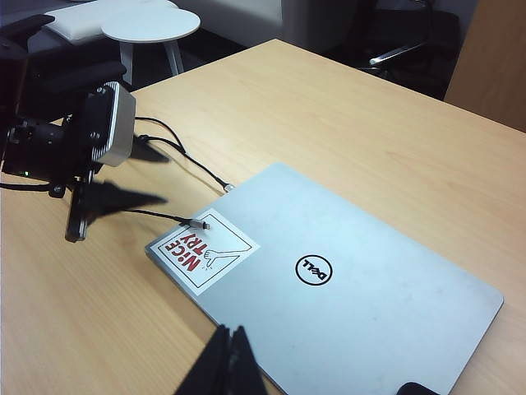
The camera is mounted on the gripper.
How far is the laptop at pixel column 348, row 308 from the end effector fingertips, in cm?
30cm.
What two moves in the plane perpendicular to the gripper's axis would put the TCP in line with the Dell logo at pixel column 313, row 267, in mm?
54mm to the right and 199mm down.
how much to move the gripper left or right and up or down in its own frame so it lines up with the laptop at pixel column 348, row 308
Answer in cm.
9cm to the right and 21cm down.
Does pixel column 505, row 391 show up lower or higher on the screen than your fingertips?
Lower.
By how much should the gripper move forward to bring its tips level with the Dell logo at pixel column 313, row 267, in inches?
10in.
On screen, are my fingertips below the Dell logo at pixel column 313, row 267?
Yes.
